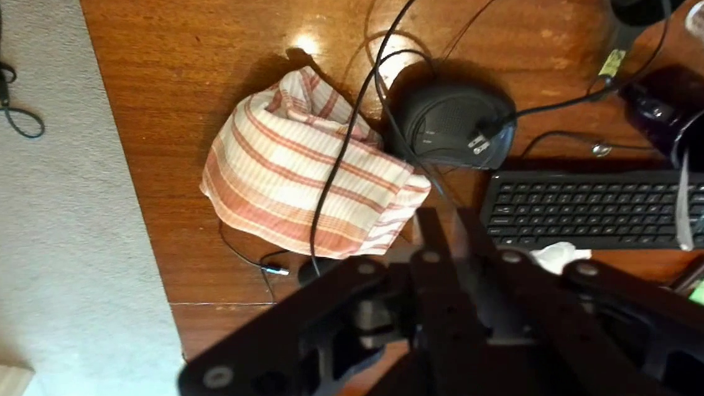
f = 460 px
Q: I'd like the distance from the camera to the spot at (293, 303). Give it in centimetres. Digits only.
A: 10.6
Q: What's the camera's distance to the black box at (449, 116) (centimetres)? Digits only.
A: 45.8
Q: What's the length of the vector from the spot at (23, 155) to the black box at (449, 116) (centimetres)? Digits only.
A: 149.8
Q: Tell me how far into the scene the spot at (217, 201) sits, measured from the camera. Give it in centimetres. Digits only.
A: 48.3
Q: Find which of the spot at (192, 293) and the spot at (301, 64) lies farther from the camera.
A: spot at (192, 293)
